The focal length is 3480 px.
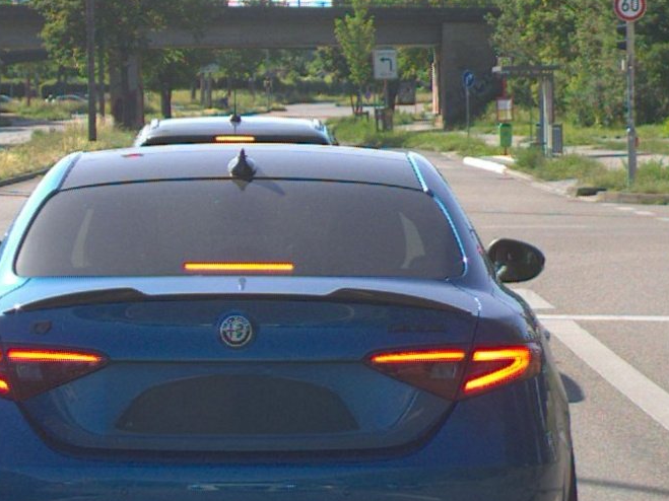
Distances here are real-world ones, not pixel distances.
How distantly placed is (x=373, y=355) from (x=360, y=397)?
5.4 inches

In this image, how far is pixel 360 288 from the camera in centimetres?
933

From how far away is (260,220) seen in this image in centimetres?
964

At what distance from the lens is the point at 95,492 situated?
29.5ft

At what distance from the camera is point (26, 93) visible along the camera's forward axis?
214ft

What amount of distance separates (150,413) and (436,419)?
744mm

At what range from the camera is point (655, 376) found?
788 inches

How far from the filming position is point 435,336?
29.9 ft

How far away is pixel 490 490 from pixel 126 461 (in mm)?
952

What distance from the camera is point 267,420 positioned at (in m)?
9.07

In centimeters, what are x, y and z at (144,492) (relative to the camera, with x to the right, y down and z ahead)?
(-49, 62, 898)

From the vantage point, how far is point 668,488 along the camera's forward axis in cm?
1429

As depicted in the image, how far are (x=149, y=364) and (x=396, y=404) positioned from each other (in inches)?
25.5

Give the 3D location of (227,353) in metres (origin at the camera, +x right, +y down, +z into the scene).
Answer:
(-0.28, 0.27, 9.03)

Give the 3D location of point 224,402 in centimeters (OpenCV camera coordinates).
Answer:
(-28, 39, 896)

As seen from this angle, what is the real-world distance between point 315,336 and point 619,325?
15.7 m

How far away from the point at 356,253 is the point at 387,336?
527 mm

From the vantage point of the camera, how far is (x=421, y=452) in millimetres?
9048
